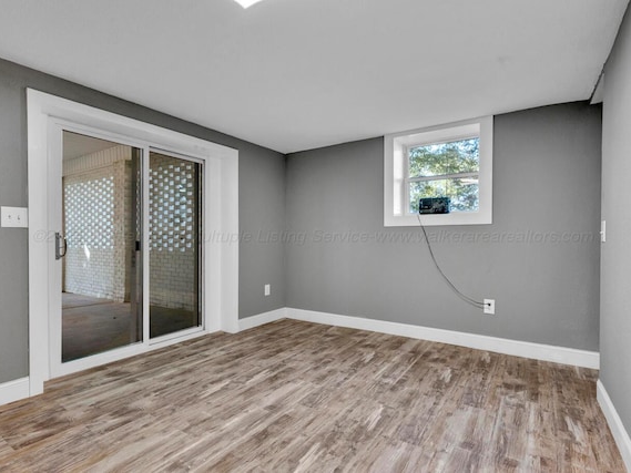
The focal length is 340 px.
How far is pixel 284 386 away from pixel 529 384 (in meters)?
1.80

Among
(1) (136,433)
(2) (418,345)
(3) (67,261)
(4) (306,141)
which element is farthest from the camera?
(4) (306,141)

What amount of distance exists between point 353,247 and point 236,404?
2.40 metres

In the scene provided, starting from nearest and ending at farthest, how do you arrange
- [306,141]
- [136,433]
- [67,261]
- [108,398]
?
[136,433], [108,398], [67,261], [306,141]

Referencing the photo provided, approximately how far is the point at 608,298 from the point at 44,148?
3.80 meters

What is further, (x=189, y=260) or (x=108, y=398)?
(x=189, y=260)

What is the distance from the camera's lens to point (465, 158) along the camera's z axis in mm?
3578

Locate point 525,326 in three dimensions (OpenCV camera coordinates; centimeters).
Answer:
(191, 82, 310)

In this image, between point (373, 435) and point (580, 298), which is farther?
point (580, 298)

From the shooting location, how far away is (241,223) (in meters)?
4.01

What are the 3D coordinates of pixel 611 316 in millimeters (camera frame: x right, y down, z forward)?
(1697, 458, 1954)

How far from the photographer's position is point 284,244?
4688 mm

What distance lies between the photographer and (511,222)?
317 centimetres

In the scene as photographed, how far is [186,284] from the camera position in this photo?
3.77m

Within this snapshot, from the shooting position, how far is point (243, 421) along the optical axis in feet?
6.55

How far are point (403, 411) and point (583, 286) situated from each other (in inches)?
77.9

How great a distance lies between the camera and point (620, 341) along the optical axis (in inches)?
69.1

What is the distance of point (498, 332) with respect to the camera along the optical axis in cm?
322

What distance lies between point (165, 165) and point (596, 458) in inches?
154

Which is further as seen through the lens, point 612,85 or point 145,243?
point 145,243

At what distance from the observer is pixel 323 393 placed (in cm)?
237

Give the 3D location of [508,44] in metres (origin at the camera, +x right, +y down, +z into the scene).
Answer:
(1.16, -1.15, 2.04)

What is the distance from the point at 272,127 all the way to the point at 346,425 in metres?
2.87
